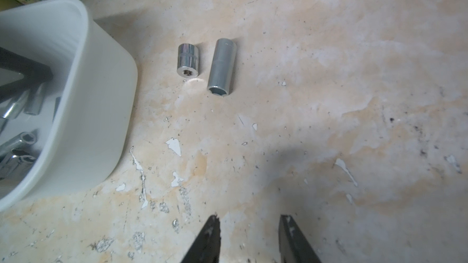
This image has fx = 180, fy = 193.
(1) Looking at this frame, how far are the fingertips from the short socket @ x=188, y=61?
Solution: 13.8 centimeters
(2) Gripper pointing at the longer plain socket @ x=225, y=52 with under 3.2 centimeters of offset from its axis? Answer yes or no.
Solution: No
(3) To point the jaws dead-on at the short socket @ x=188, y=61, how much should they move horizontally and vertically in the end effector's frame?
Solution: Left: 5.3 centimeters, up: 6.3 centimeters
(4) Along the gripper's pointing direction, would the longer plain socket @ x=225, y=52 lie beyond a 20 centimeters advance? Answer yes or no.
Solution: No
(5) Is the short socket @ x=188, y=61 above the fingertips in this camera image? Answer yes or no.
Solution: Yes
